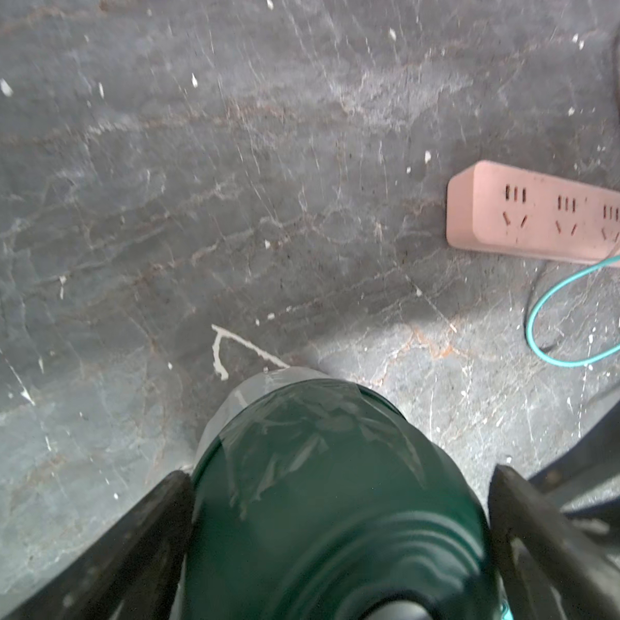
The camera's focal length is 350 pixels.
by how far is the pink power strip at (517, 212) above or below the gripper axis in the wrist cam image
Give it in inches. Answer: Up by 1.5 inches.
how far away is the pink power strip from the camera in this shot
Give it in inches. Answer: 7.9 inches.
How far do the fingertips need to slide left or right to match up with the pink power strip? Give it in inches. Answer: Right by 4.1 inches.
